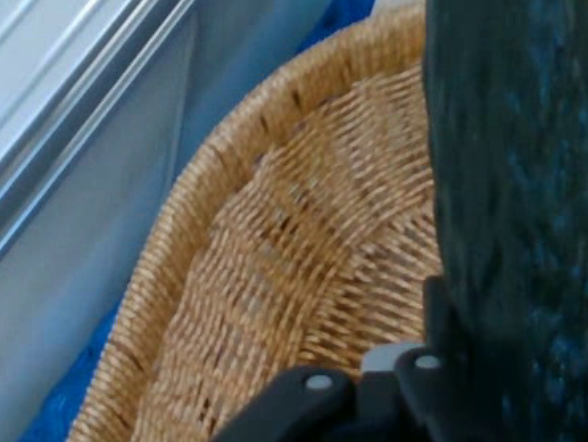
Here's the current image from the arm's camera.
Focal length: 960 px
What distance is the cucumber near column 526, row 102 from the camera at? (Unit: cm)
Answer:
14.0
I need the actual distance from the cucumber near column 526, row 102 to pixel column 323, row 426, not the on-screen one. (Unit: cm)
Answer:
5.5
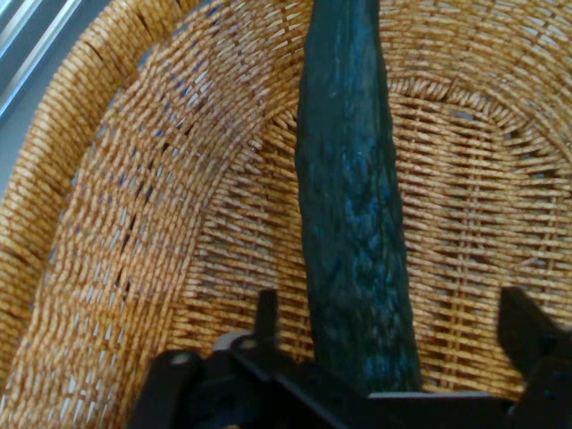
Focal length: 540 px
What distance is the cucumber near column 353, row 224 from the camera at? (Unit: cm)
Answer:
17.2
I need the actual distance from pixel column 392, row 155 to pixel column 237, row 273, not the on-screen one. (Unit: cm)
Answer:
9.0
